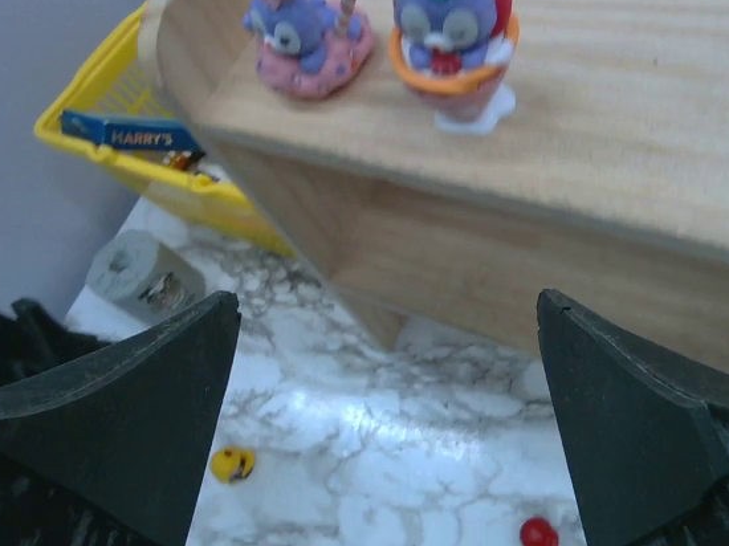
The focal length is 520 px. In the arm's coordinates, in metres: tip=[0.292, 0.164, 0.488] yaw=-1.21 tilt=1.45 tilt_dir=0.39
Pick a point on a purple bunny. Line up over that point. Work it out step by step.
Purple bunny: at (446, 9)
Spot straight below the gripper: (510, 493)
Gap right in the picture ≈ 0.027 m (measured in the arm's xy plane; from this camera angle, the point appears left of the landing spot)
Gap up in the picture ≈ 0.097 m
Picture right, in the arm's axes = (cos(yaw), sin(yaw)) = (cos(-1.21), sin(-1.21)) = (0.353, -0.936)
Picture up, in the arm's axes = (-sin(yaw), cos(yaw)) = (0.936, 0.353)
Move = gap right × picture right + gap up × picture up = 0.027 × (0.353, -0.936) + 0.097 × (0.936, 0.353) = (0.100, 0.009) m
Target = tip + move = (0.292, 0.164) + (0.100, 0.009) = (0.392, 0.173) m
Distance to move = √(0.100² + 0.009²) = 0.100 m
Lined up before the move (within 0.02 m)? 0.100 ≥ 0.02, so no
